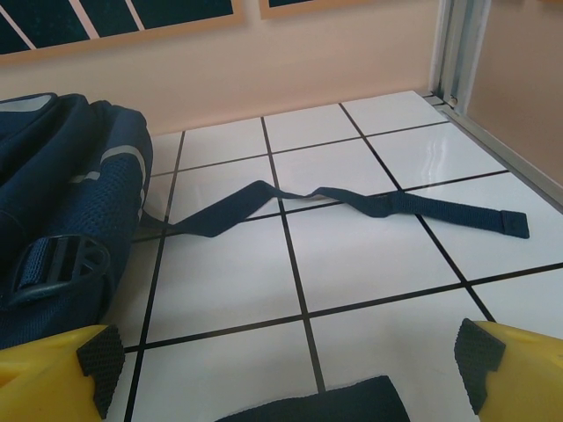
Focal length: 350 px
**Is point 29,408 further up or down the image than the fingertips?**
In the image, point 29,408 appears further down.

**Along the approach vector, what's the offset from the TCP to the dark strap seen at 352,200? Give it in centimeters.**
Something like 18.7 cm.

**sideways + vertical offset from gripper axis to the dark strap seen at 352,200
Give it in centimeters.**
Go 5.4 cm right and 4.2 cm down.

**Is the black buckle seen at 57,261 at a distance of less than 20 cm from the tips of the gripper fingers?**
yes

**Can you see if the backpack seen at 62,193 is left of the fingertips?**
yes

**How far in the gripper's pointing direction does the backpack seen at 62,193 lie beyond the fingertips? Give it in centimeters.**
Estimated 12.1 cm.

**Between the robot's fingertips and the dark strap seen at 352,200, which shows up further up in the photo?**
The dark strap seen at 352,200 is further up in the photo.

